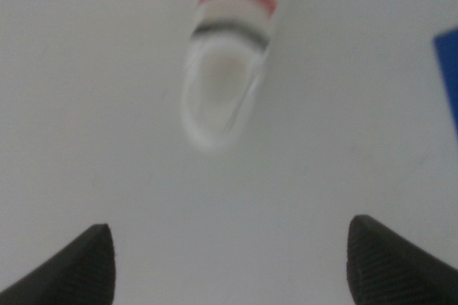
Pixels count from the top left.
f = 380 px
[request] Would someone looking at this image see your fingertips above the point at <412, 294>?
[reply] Yes.
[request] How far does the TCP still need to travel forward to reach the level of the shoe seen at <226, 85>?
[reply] 14.7 cm or so.
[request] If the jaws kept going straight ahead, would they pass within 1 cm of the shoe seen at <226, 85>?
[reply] No.
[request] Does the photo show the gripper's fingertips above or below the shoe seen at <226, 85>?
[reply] The gripper's fingertips appear below the shoe seen at <226, 85> in the photo.
